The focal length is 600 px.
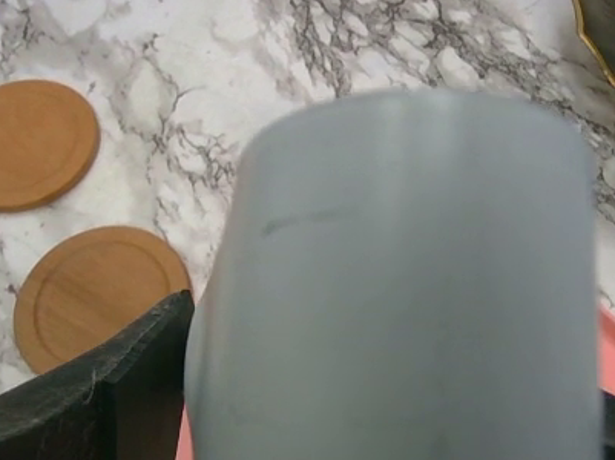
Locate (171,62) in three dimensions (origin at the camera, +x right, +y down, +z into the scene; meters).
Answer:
(-0.088, -0.108, 0.394)

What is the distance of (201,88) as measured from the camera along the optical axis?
0.384 metres

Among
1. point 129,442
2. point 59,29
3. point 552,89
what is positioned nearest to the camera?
point 129,442

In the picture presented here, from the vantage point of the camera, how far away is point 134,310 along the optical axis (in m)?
0.314

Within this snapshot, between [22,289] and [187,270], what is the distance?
8.5 centimetres

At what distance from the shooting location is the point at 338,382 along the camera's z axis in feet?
0.289

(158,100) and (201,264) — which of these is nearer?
(201,264)

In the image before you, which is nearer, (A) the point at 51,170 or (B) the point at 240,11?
(A) the point at 51,170

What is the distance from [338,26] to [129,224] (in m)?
0.190

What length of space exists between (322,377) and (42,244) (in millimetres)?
291

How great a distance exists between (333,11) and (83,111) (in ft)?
0.577

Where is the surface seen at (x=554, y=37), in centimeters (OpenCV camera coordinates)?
(16.7, -13.0, 39.6)

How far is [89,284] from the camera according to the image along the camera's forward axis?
12.65 inches

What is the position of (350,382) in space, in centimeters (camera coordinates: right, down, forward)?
(0.6, 2.2, 8.8)

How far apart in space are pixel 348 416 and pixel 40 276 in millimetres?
279

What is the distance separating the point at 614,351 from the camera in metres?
0.298

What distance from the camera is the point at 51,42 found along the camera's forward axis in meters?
0.404

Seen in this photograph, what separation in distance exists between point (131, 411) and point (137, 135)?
0.287m

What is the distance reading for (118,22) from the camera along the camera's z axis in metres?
0.410

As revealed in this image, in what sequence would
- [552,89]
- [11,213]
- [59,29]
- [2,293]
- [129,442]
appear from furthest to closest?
[59,29] > [552,89] > [11,213] > [2,293] > [129,442]

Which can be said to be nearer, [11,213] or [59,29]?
[11,213]

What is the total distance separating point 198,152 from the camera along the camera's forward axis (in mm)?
363

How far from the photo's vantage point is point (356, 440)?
85 millimetres
